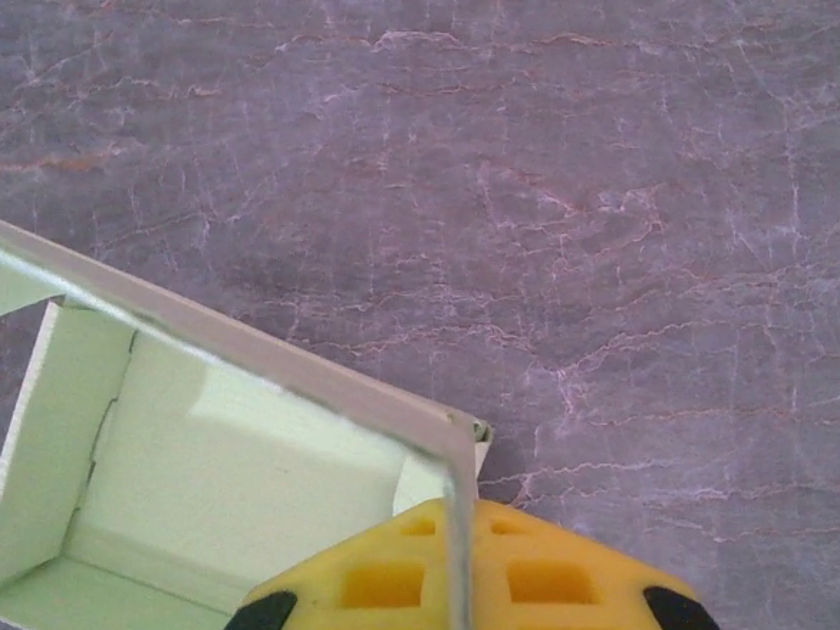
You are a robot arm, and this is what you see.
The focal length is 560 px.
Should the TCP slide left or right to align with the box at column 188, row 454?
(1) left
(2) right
(1)

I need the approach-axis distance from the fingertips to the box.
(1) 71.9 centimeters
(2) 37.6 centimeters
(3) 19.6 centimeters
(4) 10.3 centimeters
(4)

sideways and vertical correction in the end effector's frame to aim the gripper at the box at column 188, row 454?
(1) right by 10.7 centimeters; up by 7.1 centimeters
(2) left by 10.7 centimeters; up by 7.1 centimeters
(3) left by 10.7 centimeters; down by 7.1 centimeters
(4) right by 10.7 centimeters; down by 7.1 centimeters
(3)

